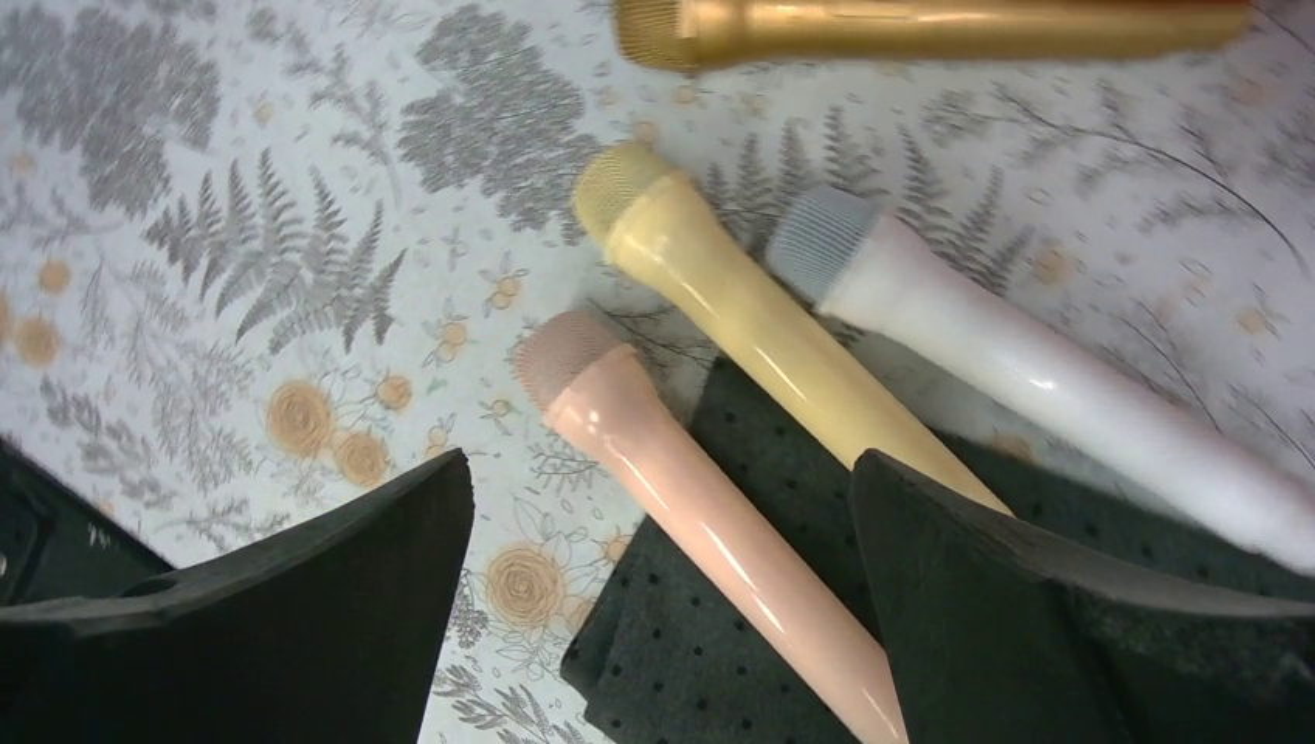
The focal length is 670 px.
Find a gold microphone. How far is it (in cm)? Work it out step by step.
Location: (678, 34)
Endpoints: (617, 36), (1236, 36)
Apparent size = 1236 - 617 = 619 px
Physical size ≈ 23.1 cm
Depth = focal length * physical size / apparent size = 670 * 23.1 / 619 = 25.0 cm
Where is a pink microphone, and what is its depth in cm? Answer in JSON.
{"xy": [582, 375], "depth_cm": 26.3}
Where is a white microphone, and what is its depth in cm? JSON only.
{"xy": [852, 256], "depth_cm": 24.4}
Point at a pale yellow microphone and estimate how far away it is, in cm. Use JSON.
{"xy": [645, 216], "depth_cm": 25.8}
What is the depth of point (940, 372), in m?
0.284
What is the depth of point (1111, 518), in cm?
25.9
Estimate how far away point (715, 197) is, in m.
0.300
